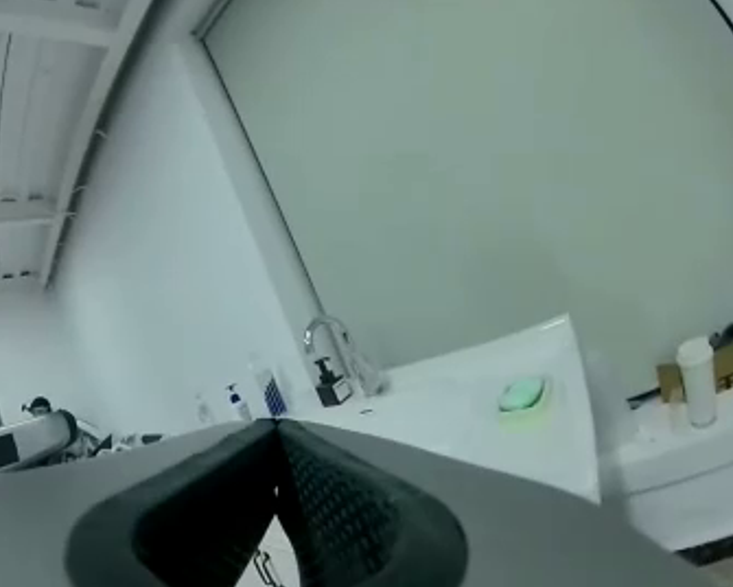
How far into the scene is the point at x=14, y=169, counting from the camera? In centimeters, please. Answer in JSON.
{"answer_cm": 141.5}

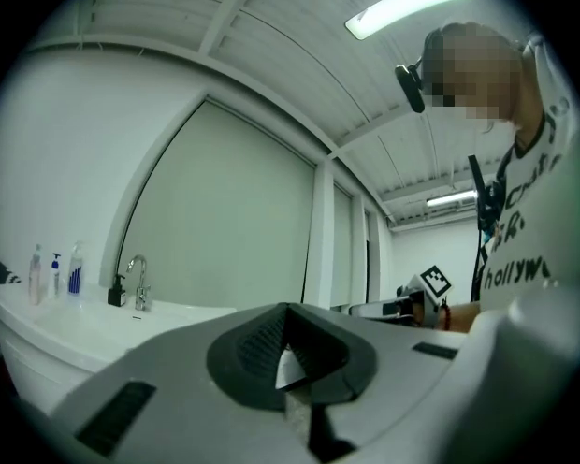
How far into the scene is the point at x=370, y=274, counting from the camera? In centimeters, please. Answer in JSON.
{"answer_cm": 241.2}

